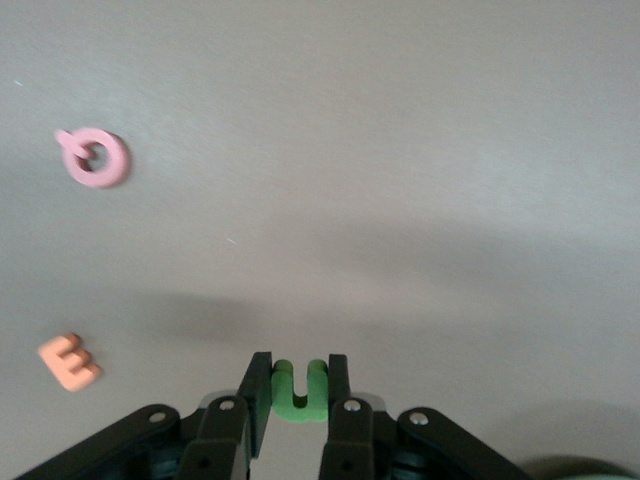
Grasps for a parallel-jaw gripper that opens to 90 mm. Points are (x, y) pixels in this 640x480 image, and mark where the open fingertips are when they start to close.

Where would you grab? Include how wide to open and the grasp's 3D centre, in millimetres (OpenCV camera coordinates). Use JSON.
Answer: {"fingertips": [[95, 203], [100, 110]], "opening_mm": 53, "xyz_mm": [-130, -50, 223]}

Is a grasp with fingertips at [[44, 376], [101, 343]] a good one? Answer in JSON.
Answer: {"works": true}

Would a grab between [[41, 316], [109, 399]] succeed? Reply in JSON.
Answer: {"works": true}

